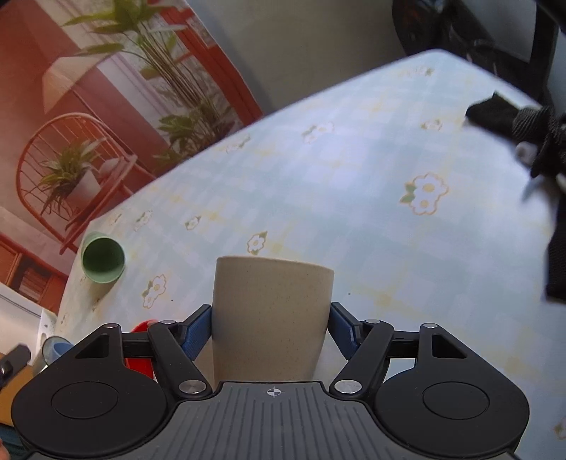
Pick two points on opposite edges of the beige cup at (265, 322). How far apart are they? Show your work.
Actual size ~ 5.4 cm
Edges: (211, 317), (326, 329)
Size in the image = sqrt((326 - 211)**2 + (329 - 317)**2) = 116 px
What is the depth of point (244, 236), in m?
0.263
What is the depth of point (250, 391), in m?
0.056
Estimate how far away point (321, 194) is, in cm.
24.3
